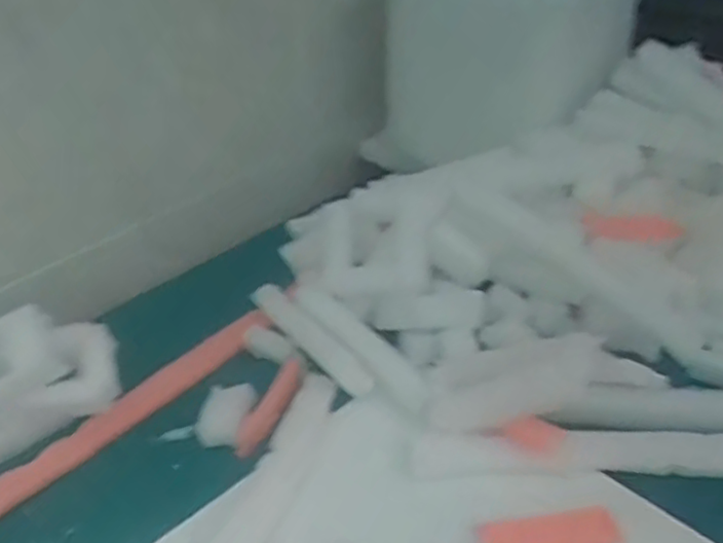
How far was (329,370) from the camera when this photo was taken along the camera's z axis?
567 millimetres

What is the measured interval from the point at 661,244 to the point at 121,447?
0.467 meters

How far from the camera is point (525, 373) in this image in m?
0.538

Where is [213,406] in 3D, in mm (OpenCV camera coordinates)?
(-119, 108, 568)

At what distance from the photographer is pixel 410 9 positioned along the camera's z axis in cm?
83.0

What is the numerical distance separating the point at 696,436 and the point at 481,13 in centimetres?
44.2

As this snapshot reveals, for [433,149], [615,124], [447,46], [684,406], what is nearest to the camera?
[684,406]

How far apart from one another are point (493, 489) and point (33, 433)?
355 millimetres

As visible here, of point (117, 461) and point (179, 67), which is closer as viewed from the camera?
point (117, 461)

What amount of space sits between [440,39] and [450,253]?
30.7 centimetres

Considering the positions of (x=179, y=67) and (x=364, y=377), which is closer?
(x=364, y=377)

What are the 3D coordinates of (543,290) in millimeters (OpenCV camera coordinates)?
(156, 16, 608)

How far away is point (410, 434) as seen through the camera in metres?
0.523

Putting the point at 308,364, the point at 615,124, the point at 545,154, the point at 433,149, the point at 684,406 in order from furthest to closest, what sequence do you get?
1. the point at 433,149
2. the point at 545,154
3. the point at 615,124
4. the point at 308,364
5. the point at 684,406

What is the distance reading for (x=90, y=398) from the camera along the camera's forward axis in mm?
560

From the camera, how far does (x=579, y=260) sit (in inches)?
23.05

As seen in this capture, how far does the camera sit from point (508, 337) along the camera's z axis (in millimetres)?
559

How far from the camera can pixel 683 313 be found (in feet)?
1.930

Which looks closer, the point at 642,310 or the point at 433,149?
the point at 642,310

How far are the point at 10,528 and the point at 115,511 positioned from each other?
0.242ft

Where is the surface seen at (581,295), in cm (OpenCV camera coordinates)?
(18.4, 2.0, 59.5)

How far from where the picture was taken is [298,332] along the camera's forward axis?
0.605 m

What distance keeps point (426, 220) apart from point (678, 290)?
0.221 m
